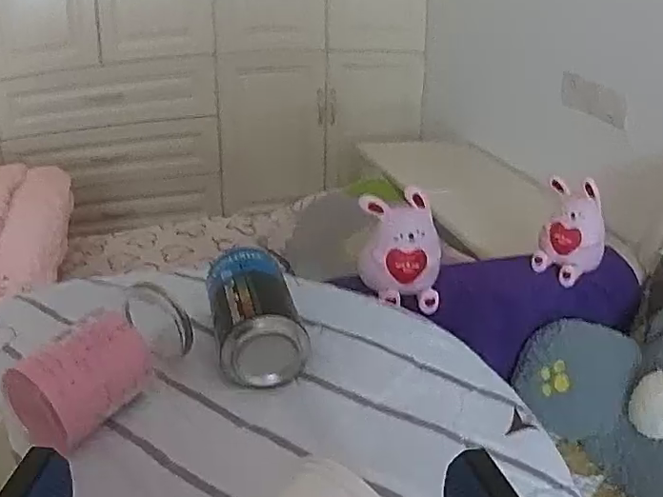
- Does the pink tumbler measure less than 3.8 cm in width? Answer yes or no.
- No.
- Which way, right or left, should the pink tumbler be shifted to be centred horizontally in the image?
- Right.
